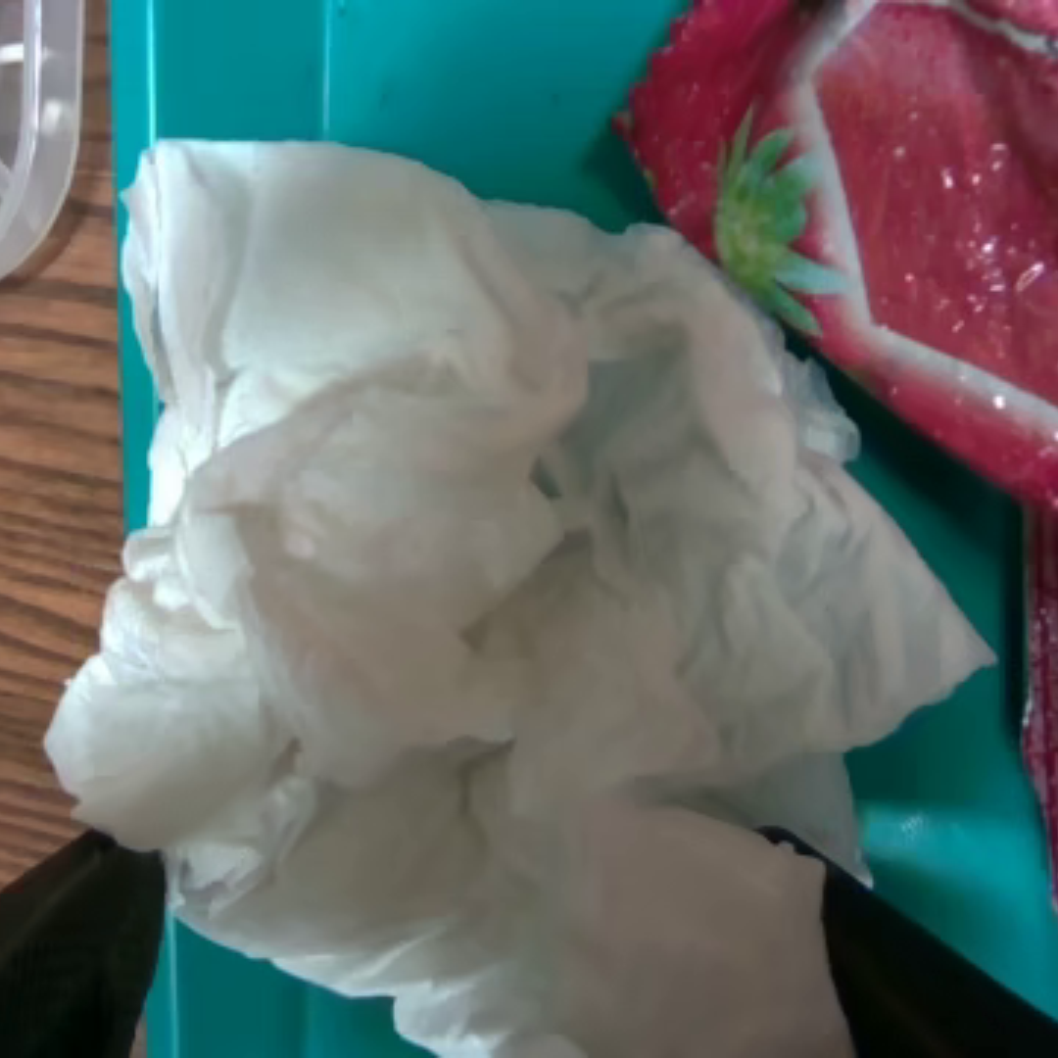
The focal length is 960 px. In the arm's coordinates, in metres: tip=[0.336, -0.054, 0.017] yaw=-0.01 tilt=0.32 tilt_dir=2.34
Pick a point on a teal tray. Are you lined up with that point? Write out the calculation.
Teal tray: at (477, 86)
Where the gripper would land: (440, 869)
Gap right in the image ~ -0.001 m
Gap up in the image ~ 0.077 m
Image right, in the arm's axes = (cos(yaw), sin(yaw)) = (cos(-0.01), sin(-0.01)) = (1.000, -0.010)
Image up, in the arm's axes = (-sin(yaw), cos(yaw)) = (0.010, 1.000)
Move = gap right * image right + gap up * image up = -0.001 * (1.000, -0.010) + 0.077 * (0.010, 1.000) = (0.000, 0.077) m
Goal = tip + move = (0.336, -0.054) + (0.000, 0.077) = (0.336, 0.023) m
Distance to move = sqrt(0.000**2 + 0.077**2) = 0.077 m
Lined up (within 0.02 m)? 0.077 >= 0.02, so no
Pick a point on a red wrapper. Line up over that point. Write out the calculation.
Red wrapper: at (1038, 192)
Where the gripper would land: (440, 869)
Gap right in the image ~ 0.045 m
Gap up in the image ~ 0.063 m
Image right, in the arm's axes = (cos(yaw), sin(yaw)) = (cos(-0.01), sin(-0.01)) = (1.000, -0.010)
Image up, in the arm's axes = (-sin(yaw), cos(yaw)) = (0.010, 1.000)
Move = gap right * image right + gap up * image up = 0.045 * (1.000, -0.010) + 0.063 * (0.010, 1.000) = (0.046, 0.063) m
Goal = tip + move = (0.336, -0.054) + (0.046, 0.063) = (0.382, 0.009) m
Distance to move = sqrt(0.046**2 + 0.063**2) = 0.078 m
Lined up already (within 0.02 m)? 0.078 >= 0.02, so no
